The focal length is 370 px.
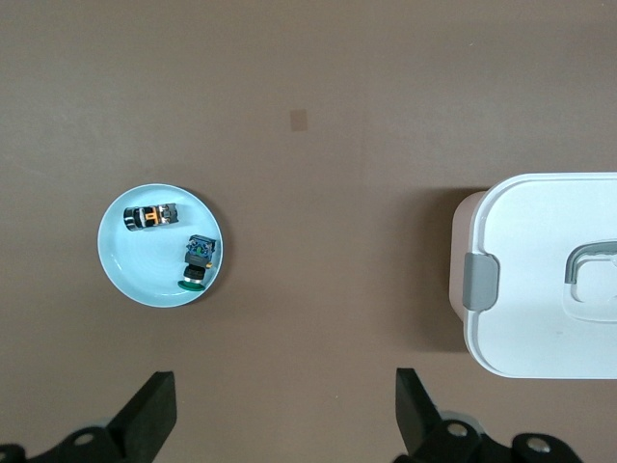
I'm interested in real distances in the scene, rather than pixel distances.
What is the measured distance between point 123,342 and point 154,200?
0.234 m

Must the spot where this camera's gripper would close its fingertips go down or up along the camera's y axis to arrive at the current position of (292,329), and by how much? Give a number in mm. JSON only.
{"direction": "down", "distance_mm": 83}

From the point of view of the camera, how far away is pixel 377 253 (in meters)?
0.563

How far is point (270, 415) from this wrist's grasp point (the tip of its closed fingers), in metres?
0.498

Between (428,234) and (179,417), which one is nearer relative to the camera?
(428,234)

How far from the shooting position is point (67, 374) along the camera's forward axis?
1.957 feet

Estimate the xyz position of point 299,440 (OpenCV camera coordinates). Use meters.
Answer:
(-0.020, 0.336, 0.610)

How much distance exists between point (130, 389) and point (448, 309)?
52.2 cm

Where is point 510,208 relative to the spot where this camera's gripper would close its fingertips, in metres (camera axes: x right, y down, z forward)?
(0.224, -0.091, 0.234)

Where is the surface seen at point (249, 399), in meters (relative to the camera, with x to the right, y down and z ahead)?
(-0.100, 0.264, 0.599)

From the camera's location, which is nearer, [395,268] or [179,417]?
[395,268]

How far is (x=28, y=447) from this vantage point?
61.5 cm

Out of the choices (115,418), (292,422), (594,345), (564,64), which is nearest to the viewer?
(115,418)

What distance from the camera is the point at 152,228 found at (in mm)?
559

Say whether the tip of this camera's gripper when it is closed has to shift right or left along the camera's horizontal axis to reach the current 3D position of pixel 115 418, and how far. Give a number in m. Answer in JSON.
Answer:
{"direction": "left", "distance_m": 0.051}

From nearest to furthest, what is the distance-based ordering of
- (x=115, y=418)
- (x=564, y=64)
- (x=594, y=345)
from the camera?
(x=115, y=418) < (x=594, y=345) < (x=564, y=64)

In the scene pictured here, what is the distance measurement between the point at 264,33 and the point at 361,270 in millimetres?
367

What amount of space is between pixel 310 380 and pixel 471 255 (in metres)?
0.330

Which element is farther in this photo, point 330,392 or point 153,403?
point 330,392

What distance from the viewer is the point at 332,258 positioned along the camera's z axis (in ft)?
1.853

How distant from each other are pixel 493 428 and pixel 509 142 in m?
0.455

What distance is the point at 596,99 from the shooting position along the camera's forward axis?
0.527m

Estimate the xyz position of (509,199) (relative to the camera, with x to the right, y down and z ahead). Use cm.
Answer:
(21.2, -3.9, 39.7)

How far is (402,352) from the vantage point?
586 mm

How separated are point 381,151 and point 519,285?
25.5 centimetres

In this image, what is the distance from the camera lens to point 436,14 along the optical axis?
0.513 meters

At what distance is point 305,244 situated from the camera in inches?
22.12
